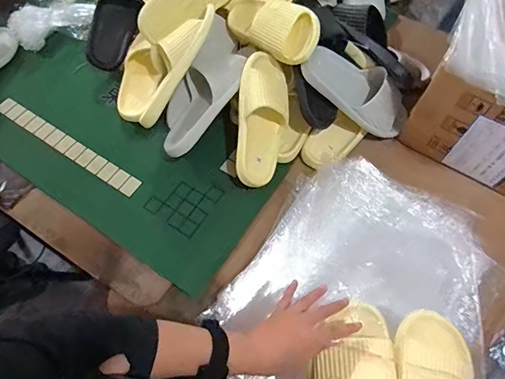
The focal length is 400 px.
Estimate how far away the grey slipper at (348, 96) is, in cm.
78.6
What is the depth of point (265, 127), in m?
0.73
